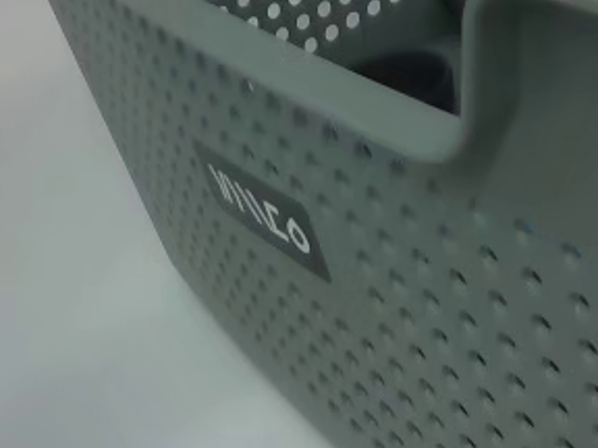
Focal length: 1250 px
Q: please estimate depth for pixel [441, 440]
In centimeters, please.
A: Depth: 27.0 cm.
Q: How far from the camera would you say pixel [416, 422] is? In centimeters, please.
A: Its depth is about 27.6 cm.
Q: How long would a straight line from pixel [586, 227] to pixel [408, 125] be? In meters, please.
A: It's about 0.033 m.
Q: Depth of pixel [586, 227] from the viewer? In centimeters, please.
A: I'd estimate 18.0 cm.
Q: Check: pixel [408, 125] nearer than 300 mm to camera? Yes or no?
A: Yes.
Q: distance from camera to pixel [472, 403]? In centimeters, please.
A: About 24.6 cm from the camera.
